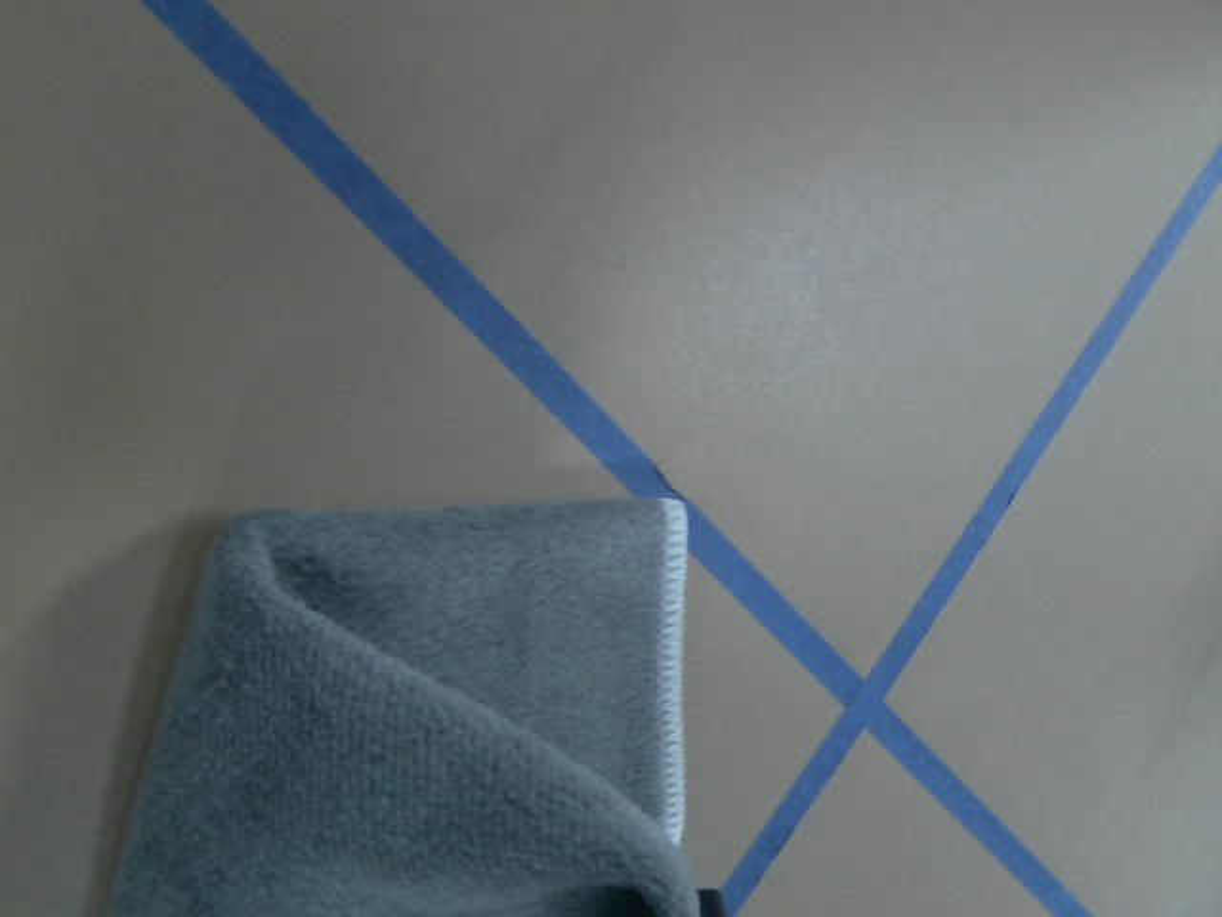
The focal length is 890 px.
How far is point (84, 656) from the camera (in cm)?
18.1
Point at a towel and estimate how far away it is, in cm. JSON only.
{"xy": [422, 715], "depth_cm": 17.9}
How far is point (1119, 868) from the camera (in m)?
0.315
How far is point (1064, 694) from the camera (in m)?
0.299
